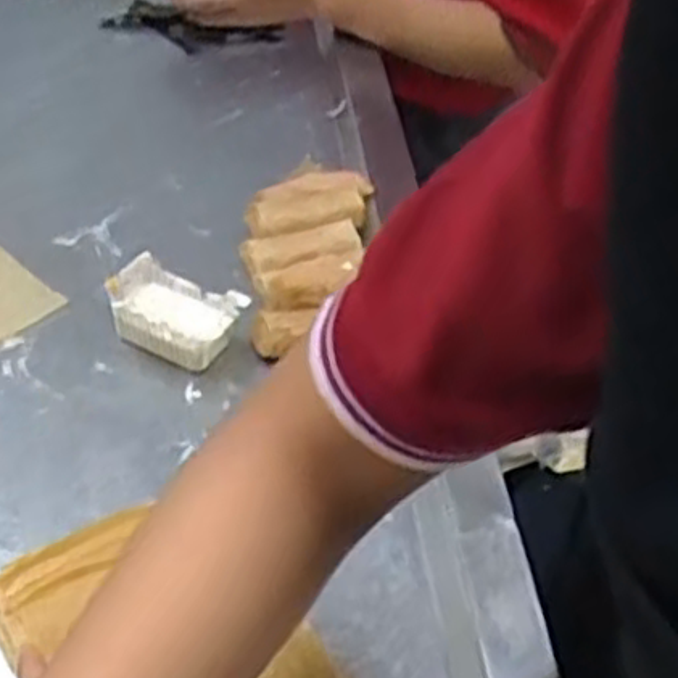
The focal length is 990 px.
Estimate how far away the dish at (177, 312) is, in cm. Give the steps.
Endpoints: (105, 283), (229, 341)
True span ≈ 8.3 cm
Span in the image = √((229 − 105)² + (341 − 283)²) = 137 px
Depth = focal length × true span ÷ span in the image = 990 × 8.3 ÷ 137 = 60.0 cm
